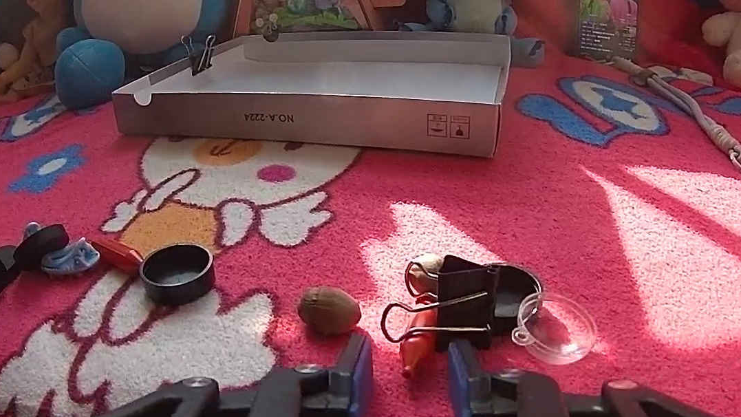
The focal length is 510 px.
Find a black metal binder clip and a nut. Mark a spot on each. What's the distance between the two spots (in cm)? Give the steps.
Black metal binder clip: at (477, 302), depth ≈ 17.3 cm
Nut: at (329, 312), depth ≈ 18.3 cm
Offset in the image plane ≈ 5.3 cm
Depth offset = 18.3 - 17.3 = 1.0 cm
Straight-line distance = √(offset in the image plane² + depth offset²) = √(5.3² + 1.0²) = 5.4 cm
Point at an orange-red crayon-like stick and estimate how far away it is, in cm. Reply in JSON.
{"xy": [416, 345], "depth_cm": 16.9}
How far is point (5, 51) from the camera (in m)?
0.520
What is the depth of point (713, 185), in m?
0.277
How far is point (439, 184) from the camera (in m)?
0.287
